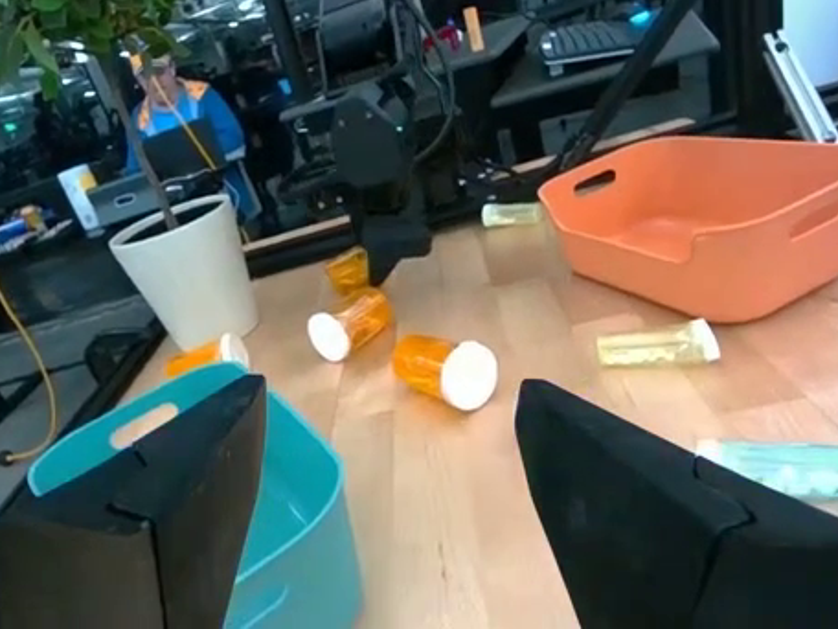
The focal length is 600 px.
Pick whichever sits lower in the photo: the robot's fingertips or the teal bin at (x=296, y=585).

the teal bin at (x=296, y=585)

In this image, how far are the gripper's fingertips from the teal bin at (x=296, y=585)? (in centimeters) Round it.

~18 centimeters

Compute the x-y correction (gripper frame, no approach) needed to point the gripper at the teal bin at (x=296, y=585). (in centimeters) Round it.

left 3 centimeters and down 14 centimeters

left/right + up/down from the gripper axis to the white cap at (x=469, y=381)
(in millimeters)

right 78 millimeters and down 137 millimeters

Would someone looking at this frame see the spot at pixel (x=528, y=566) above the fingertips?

no

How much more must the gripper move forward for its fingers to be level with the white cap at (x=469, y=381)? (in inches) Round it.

~11 inches

